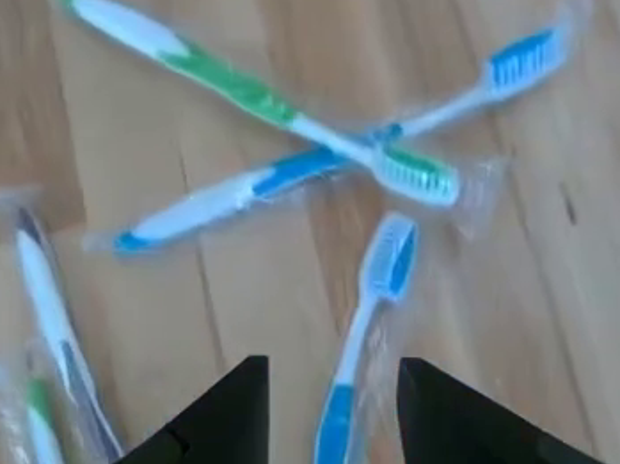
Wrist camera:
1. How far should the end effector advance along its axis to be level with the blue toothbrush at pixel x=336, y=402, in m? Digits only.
0.083
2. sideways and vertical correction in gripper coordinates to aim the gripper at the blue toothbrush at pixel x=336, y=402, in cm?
right by 1.0, down by 5.7
